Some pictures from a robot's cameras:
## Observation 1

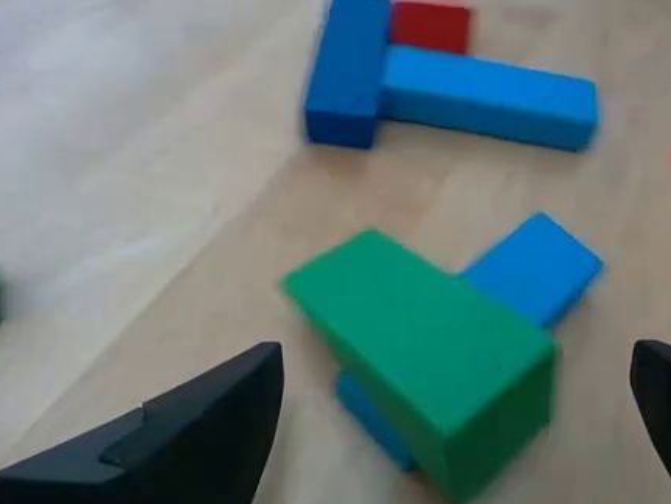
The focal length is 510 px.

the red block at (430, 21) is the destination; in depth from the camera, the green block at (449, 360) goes farther
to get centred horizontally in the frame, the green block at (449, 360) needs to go left.
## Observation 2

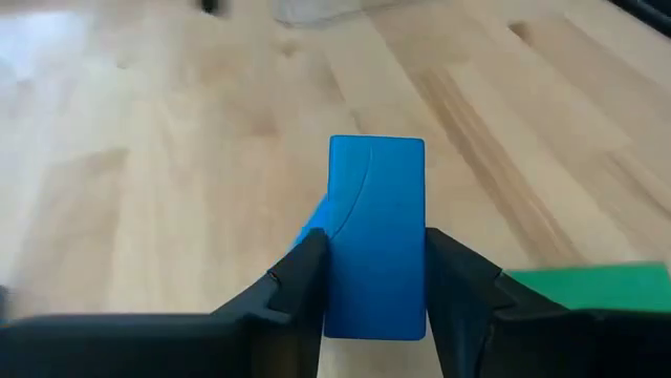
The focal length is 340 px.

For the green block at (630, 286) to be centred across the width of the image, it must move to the left.
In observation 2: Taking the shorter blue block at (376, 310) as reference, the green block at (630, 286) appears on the right side in the photo.
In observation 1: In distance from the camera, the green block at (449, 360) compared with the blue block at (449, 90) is closer.
